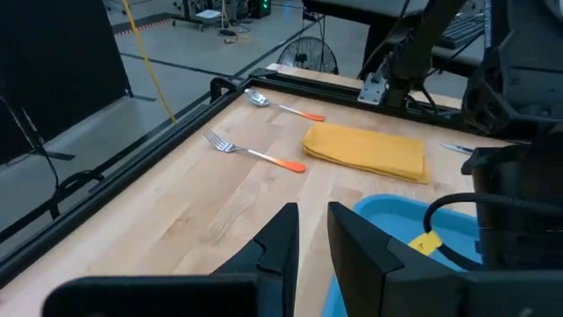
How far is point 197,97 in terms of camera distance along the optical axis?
9.265 feet

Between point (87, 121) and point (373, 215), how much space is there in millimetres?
2695

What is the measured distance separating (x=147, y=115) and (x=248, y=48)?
204.5 cm

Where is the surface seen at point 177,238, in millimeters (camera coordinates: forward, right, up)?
(391, -147, -105)

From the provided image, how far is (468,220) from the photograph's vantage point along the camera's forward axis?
41.0 centimetres

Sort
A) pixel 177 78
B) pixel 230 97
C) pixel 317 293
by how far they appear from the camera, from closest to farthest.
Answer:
pixel 317 293, pixel 230 97, pixel 177 78

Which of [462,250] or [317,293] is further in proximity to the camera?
[462,250]

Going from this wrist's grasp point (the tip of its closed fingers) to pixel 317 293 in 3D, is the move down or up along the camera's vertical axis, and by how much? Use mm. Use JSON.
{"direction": "down", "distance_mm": 139}

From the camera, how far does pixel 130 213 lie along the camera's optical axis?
16.61 inches

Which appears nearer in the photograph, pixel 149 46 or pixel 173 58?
pixel 173 58

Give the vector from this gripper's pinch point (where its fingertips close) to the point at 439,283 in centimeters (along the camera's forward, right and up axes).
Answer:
(-6.8, 1.3, 0.1)

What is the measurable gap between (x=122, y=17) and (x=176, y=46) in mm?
1692

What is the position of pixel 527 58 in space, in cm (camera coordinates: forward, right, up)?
(22.2, 19.2, 8.1)

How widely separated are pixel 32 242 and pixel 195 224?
0.652 feet

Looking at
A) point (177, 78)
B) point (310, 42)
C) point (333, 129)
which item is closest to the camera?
point (333, 129)

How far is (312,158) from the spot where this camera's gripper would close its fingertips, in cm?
43.9

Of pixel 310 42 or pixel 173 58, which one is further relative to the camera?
pixel 173 58

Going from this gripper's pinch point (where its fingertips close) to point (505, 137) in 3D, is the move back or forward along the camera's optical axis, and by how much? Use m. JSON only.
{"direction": "forward", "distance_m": 0.096}

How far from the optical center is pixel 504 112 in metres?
0.202

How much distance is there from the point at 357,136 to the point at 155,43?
170.46 inches

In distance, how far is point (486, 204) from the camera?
20.2cm

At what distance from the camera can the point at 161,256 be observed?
0.369 meters

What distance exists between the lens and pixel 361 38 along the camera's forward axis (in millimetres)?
3581

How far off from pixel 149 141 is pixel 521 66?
2.323m

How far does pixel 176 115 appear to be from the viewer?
8.245 ft

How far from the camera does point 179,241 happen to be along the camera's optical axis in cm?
38.8

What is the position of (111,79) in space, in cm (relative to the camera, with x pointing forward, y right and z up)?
(254.8, -155.7, 73.9)
